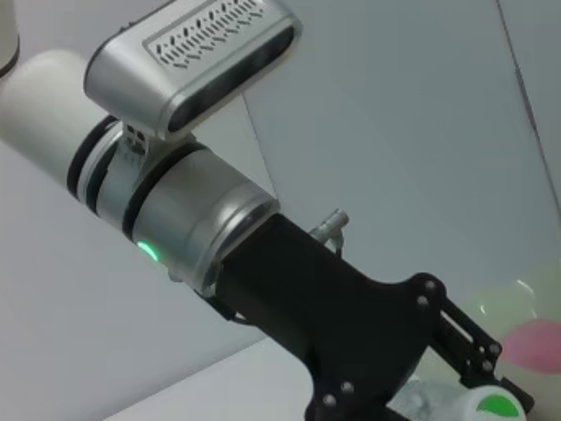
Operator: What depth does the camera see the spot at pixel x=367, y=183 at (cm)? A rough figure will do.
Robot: 91
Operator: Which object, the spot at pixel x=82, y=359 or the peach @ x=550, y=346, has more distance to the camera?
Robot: spot at pixel x=82, y=359
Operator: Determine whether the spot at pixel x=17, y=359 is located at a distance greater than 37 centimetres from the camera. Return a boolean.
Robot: True
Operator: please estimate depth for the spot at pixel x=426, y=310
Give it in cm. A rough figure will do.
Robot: 45
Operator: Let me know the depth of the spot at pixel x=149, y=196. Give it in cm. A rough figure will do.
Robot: 46
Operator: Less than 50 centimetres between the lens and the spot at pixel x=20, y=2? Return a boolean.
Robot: False
